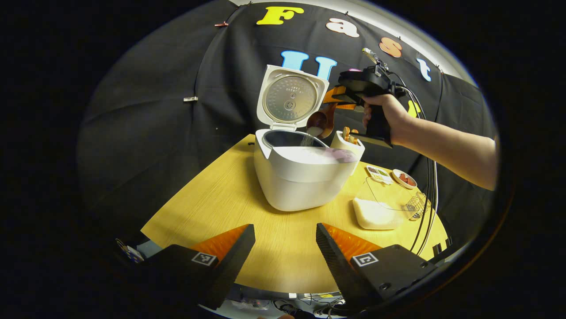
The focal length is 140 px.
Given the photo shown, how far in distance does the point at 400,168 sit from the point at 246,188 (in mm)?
1062

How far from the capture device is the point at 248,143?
2.246 feet

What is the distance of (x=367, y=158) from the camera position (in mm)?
815

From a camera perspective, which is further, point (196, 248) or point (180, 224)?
point (180, 224)

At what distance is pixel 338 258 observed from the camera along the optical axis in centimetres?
7.5

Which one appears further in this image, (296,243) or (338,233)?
(296,243)

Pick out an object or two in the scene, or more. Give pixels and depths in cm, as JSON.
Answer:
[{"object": "pale wood-grain table", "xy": [220, 199], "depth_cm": 35.5}, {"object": "rice cooker", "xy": [300, 173], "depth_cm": 27.5}]

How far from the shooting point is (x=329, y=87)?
26.65 inches

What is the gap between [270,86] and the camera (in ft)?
1.300

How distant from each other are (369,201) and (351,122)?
0.547 meters

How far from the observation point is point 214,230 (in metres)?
0.261

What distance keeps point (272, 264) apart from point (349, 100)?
45.3 centimetres

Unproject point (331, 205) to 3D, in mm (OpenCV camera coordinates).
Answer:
(154, 155, 416)

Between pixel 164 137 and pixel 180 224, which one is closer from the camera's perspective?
pixel 180 224

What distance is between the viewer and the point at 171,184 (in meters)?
0.688

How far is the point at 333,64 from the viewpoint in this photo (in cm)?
59.3

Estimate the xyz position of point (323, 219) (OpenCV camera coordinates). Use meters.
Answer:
(0.111, 0.181, 0.359)

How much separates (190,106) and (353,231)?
1.022 meters
